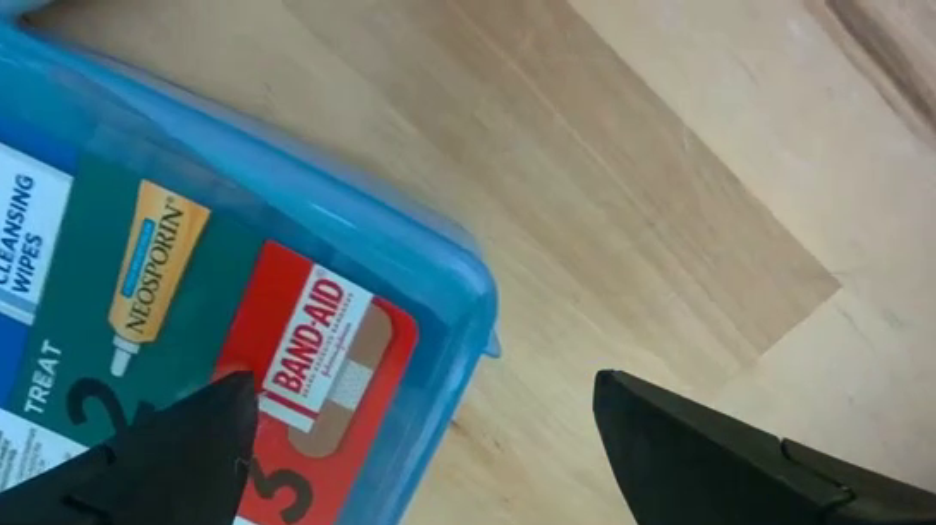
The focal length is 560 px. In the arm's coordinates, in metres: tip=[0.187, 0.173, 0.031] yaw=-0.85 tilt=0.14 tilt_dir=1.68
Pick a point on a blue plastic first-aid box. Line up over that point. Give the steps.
Blue plastic first-aid box: at (107, 247)
Where the gripper would land: (444, 398)
Error right in the image: about -0.066 m
Error up in the image: about 0.029 m
Image right, in the arm's axes = (cos(yaw), sin(yaw)) = (cos(-0.85), sin(-0.85)) = (0.660, -0.751)
Image up, in the arm's axes = (-sin(yaw), cos(yaw)) = (0.751, 0.660)
Move = error right * image right + error up * image up = -0.066 * (0.660, -0.751) + 0.029 * (0.751, 0.660) = (-0.022, 0.069) m
Goal = tip + move = (0.187, 0.173) + (-0.022, 0.069) = (0.165, 0.242) m
Distance to move = sqrt((-0.022)^2 + 0.069^2) = 0.072 m
Lined up already (within 0.02 m)? 0.072 >= 0.02, so no
